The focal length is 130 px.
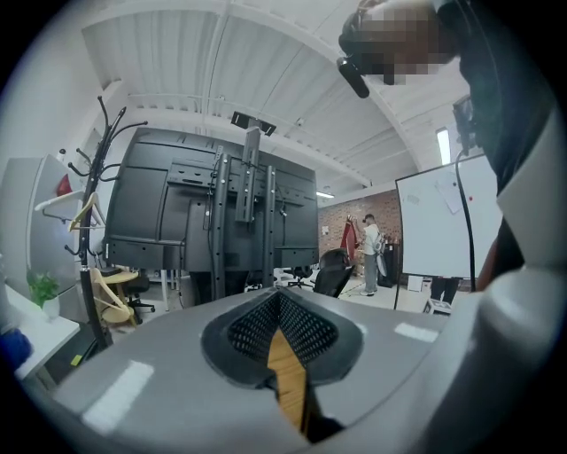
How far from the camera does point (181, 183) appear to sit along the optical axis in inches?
16.85

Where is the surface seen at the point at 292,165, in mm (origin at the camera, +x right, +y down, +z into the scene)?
(68, -400, 856)

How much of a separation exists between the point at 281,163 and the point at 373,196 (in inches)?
143.52

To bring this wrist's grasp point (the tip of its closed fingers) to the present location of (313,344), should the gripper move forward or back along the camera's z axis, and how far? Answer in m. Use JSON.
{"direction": "back", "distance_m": 0.043}

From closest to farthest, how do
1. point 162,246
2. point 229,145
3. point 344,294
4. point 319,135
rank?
point 162,246 → point 229,145 → point 319,135 → point 344,294

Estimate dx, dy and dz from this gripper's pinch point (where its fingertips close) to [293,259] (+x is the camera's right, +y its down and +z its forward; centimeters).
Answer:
(5.1, 13.6, 60.2)

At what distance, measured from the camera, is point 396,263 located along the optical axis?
2.356 m

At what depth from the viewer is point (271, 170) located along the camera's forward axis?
586 mm

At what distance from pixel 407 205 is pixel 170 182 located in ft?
5.278

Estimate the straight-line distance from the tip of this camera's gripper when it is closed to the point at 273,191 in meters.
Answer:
0.503

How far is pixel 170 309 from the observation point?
1.465 m

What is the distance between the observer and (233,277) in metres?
1.002

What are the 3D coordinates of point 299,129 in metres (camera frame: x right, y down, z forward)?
(0.283, -1.570, 1.936)

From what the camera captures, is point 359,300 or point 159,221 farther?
point 359,300

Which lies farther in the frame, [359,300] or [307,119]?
[359,300]

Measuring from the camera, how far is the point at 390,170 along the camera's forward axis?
2.756 meters

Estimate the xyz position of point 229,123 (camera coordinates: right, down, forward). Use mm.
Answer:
(-804, -1514, 1646)

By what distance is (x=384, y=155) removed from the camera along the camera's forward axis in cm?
224.5

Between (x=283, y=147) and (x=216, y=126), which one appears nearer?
(x=216, y=126)

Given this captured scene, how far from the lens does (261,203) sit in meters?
0.620

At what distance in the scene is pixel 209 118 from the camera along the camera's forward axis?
4.925 feet

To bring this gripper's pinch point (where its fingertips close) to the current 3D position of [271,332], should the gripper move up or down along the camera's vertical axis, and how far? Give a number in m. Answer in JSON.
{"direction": "down", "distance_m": 0.038}

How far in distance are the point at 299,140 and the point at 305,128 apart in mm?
324

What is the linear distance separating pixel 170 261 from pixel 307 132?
2.464 meters

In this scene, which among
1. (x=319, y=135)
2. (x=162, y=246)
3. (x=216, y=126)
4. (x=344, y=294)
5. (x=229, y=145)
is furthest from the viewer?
(x=344, y=294)

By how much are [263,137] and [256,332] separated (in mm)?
2383

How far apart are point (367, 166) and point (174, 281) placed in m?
5.112
